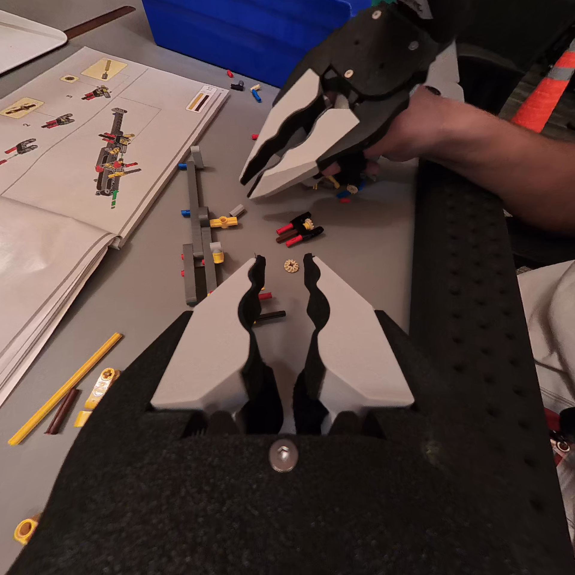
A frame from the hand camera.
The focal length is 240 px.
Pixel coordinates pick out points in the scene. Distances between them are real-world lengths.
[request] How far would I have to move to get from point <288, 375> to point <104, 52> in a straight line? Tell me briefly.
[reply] Point <288, 375> and point <104, 52> sit about 47.8cm from each other.
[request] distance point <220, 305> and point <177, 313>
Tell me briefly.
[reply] As the crow flies, point <220, 305> to point <177, 313> is 10.1cm.
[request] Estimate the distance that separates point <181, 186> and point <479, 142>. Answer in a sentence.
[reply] In the real scene, point <181, 186> and point <479, 142> are separated by 29.3cm, point to point.
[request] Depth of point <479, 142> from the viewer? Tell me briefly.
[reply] In this image, the depth of point <479, 142> is roughly 23.3cm.
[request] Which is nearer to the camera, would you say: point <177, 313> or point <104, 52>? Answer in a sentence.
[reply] Point <177, 313> and point <104, 52> differ in depth, and the closer of them is point <177, 313>.
